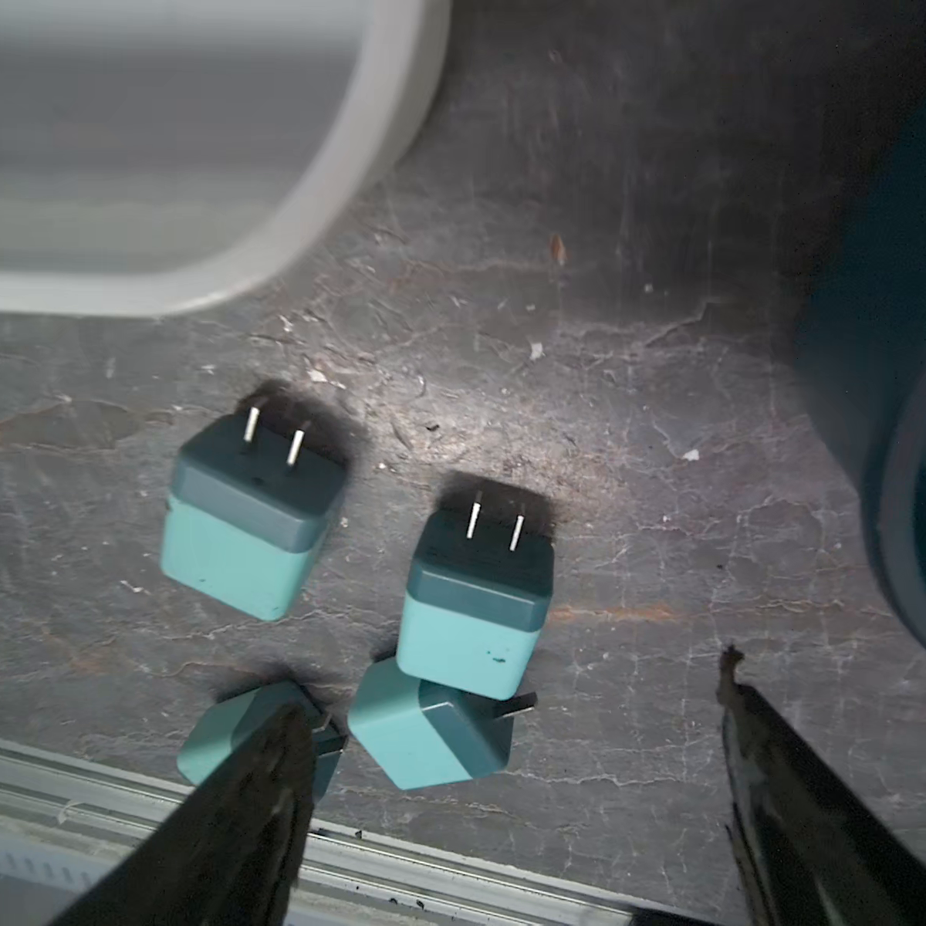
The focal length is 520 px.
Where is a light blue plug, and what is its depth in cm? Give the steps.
Location: (437, 738)
Endpoints: (351, 705), (503, 768)
Size in the image = √((503 - 351)² + (768 - 705)²) = 165 px
True size ≈ 5.5 cm
Distance = focal length × true size / size in the image = 520 × 5.5 / 165 = 17.3 cm
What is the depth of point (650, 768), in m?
0.209
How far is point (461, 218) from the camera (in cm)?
13.2
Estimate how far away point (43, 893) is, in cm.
30.6
